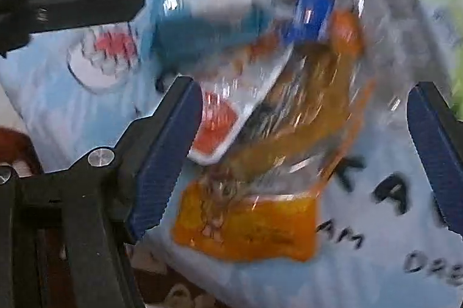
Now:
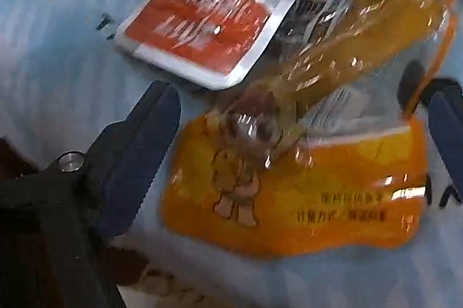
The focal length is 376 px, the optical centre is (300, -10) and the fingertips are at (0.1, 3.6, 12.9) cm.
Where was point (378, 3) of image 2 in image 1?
[307, 109]
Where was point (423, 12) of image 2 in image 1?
[337, 116]
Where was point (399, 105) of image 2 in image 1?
[318, 176]
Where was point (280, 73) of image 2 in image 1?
[238, 156]
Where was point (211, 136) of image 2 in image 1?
[201, 192]
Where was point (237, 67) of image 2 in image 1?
[217, 150]
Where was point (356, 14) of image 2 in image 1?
[292, 116]
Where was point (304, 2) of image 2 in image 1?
[262, 106]
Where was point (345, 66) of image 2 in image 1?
[280, 153]
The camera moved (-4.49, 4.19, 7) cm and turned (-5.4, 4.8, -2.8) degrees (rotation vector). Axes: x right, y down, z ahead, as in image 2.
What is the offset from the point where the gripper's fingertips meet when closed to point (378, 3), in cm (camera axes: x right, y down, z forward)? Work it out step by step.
In image 1: (307, 109)
Lens distortion: small
With the camera's turn undone = (307, 109) rotated by (5.4, -4.8, 2.8) degrees = (271, 71)
Shift in x = 271 - 378 = -107 px
Pixels from centre = 271 - 300 = -29 px
Depth = (focal length * move right - pixels from centre * move ahead) / shift = (376 * (-4.49) - (-29) * 7) / (-107) = (-1688.24 - (-203)) / (-107) = -1485.24 / (-107) = 13.9 cm
Right of the camera = (x - centre x) * depth / focal length = (378 - 300) * 13.9 / 376 = 2.9 cm
Down from the camera = (y - centre y) * depth / focal length = (3 - (-10)) * 13.9 / 376 = 0.5 cm
Offset = (right, down, depth) - fingertips = (2.9, 0.5, 13.9) - (0.1, 3.6, 12.9) = (2.8, -3.1, 1.0) cm
If I closed now, would that point be between the fingertips? no
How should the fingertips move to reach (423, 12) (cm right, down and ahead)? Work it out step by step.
In image 1: (337, 116)
Lens distortion: small
With the camera's turn undone = (337, 116) rotated by (5.4, -4.8, 2.8) degrees = (300, 78)
Shift in x = 300 - 423 = -123 px
Pixels from centre = 300 - 300 = 0 px
Depth = (focal length * move right - pixels from centre * move ahead) / shift = (376 * (-4.49) - 0 * 7) / (-123) = (-1688.24 - 0) / (-123) = -1688.24 / (-123) = 13.7 cm
Right of the camera ≈ 4.7 cm
Down from the camera ≈ 0.8 cm
Offset = (right, down, depth) - fingertips = (4.7, 0.8, 13.7) - (0.1, 3.6, 12.9) = (4.6, -2.8, 0.8) cm
If I closed now, would that point be between the fingertips? no
